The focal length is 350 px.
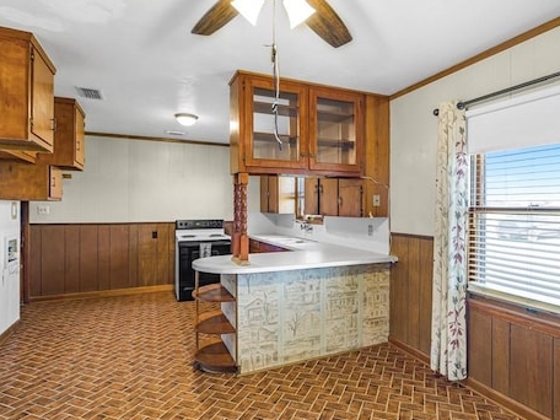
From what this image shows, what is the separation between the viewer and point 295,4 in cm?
154

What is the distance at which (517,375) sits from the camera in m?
2.34

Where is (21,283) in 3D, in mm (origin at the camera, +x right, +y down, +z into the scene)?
(-3674, 1046, 5228)

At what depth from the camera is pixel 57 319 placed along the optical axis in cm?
458

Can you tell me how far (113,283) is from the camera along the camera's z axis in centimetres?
577

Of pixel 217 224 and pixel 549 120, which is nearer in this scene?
pixel 549 120

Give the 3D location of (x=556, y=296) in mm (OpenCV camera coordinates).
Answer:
(1767, 552, 2127)

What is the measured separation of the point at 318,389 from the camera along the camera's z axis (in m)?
2.73

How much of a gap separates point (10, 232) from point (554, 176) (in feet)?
16.8

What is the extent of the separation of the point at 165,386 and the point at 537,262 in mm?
2913

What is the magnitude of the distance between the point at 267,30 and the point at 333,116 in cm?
133

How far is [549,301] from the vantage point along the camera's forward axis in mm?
2176

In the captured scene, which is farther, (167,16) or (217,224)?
(217,224)

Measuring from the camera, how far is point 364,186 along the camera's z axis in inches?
144

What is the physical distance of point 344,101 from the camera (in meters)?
3.51

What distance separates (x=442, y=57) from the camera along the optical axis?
2.67 meters

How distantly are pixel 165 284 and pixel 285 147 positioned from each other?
3.98 metres

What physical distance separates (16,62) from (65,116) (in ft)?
5.50

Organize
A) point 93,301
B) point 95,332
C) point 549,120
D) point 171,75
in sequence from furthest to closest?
1. point 93,301
2. point 95,332
3. point 171,75
4. point 549,120

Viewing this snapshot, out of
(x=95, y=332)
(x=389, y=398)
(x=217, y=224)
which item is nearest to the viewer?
(x=389, y=398)

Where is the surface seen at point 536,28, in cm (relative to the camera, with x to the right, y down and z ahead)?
(168, -119, 220)

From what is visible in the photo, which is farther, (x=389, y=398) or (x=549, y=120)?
(x=389, y=398)

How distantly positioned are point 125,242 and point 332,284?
392cm
